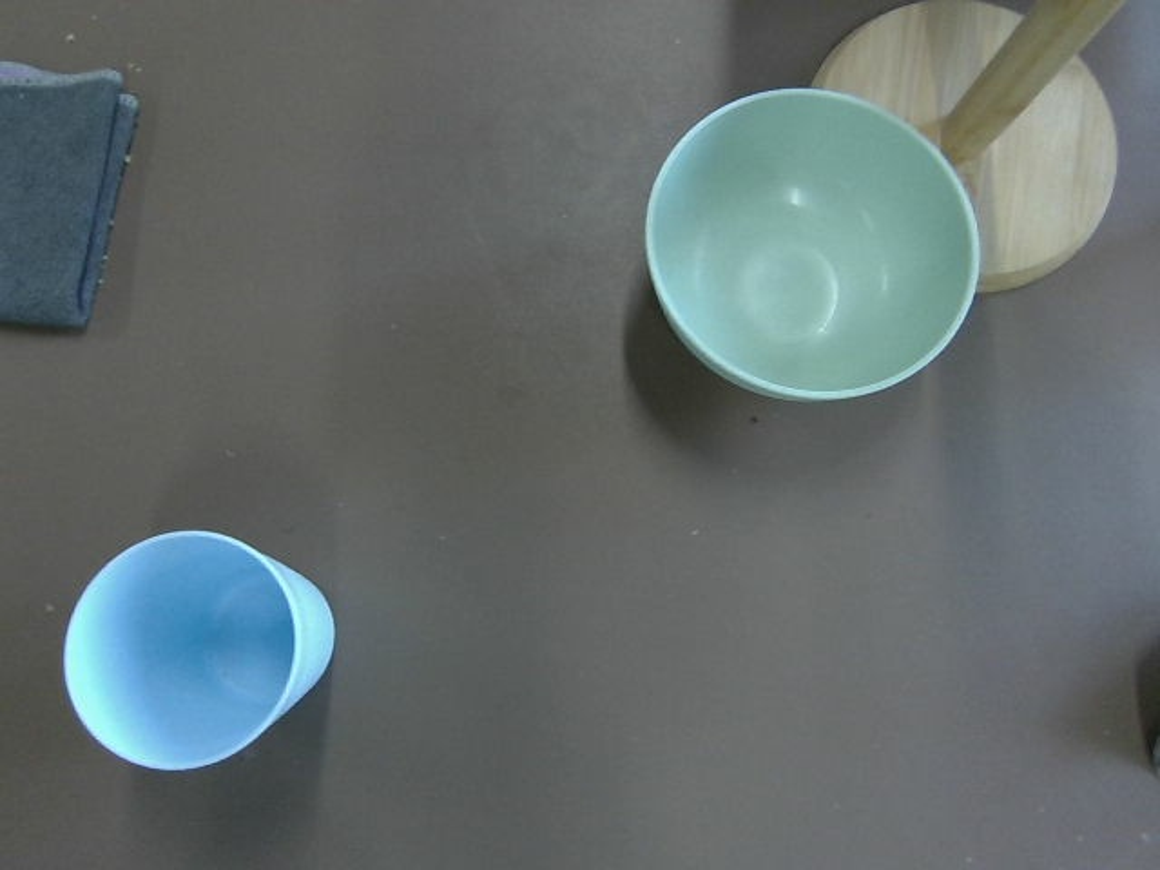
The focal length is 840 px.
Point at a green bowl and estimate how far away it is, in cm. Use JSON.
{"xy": [811, 234], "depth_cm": 38.5}
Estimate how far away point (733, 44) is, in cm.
41.7
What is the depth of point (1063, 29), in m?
0.306
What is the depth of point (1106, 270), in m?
0.396
